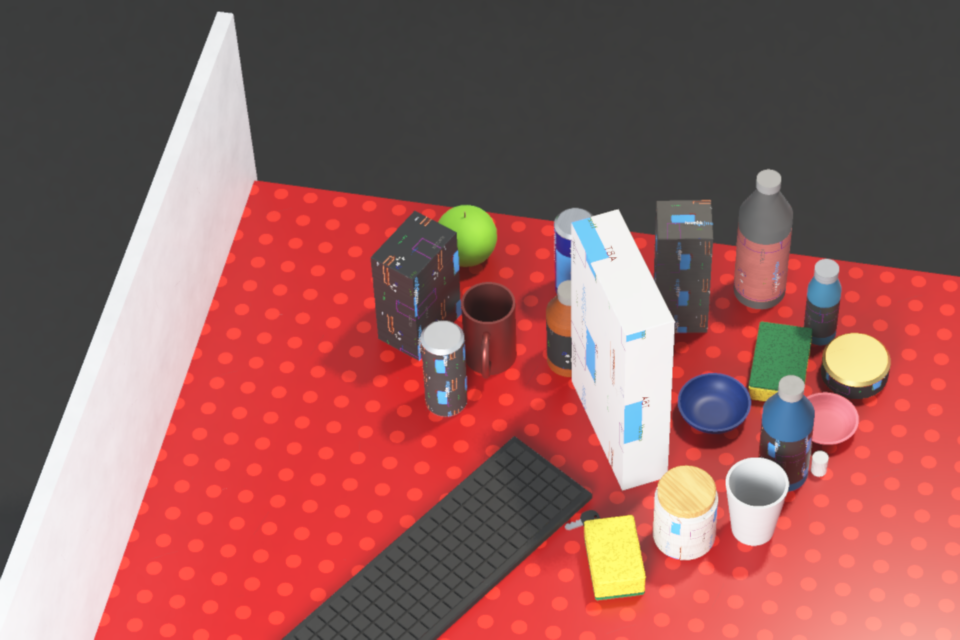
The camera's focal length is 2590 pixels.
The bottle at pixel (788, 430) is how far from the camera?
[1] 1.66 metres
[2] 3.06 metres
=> [2]
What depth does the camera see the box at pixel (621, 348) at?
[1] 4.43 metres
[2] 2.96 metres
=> [2]
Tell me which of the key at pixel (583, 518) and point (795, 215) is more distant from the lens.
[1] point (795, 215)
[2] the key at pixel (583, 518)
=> [1]
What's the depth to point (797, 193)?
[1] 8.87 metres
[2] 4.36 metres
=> [2]
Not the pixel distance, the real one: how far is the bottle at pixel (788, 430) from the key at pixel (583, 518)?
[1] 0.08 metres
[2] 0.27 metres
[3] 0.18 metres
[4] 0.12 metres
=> [2]
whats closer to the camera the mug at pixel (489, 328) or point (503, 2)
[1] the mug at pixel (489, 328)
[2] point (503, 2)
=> [1]
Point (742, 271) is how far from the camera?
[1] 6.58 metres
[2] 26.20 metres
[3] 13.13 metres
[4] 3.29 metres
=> [4]
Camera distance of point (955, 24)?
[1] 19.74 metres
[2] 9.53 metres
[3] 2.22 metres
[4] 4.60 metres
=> [4]
